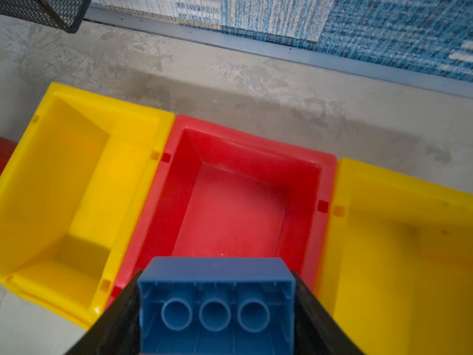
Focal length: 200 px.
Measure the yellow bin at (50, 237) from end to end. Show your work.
Physical size ≈ 18.4 cm
Edge pixels: (24, 297), (121, 101)
Size in pixels = √((121 − 24)² + (297 − 101)²) = 219 px
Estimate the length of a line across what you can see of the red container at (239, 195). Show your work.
Physical size ≈ 11.8 cm
Edge pixels: (143, 208), (319, 255)
Size in pixels = √((319 − 143)² + (255 − 208)²) = 182 px
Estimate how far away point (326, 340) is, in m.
0.051
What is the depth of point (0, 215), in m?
0.156
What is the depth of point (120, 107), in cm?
16.4
